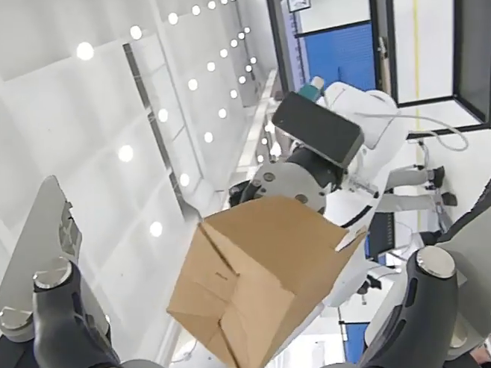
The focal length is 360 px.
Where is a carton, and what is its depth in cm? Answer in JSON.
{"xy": [262, 278], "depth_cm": 21.3}
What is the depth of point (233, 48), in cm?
652.4
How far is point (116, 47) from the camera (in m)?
4.430
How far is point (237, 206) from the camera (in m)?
0.267
